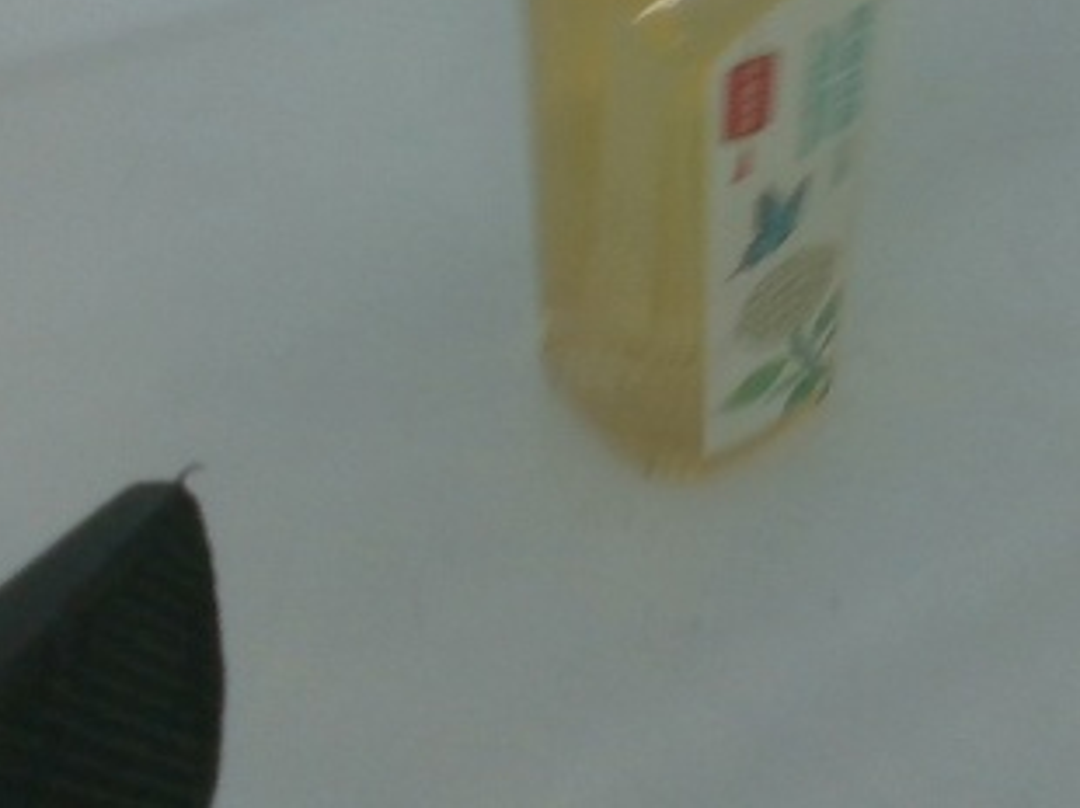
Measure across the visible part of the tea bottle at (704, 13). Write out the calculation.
Physical size ≈ 6.7 cm
Edge pixels: (527, 13), (883, 13)
Size in pixels = 883 - 527 = 356 px
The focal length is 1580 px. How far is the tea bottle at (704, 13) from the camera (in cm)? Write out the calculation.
Distance = focal length * physical size / size in pixels = 1580 * 6.7 / 356 = 29.7 cm
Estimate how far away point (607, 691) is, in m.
0.325
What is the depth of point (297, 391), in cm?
38.7
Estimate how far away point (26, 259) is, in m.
0.421
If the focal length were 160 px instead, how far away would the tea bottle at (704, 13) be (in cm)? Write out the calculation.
Distance = focal length * physical size / size in pixels = 160 * 6.7 / 356 = 3.0 cm
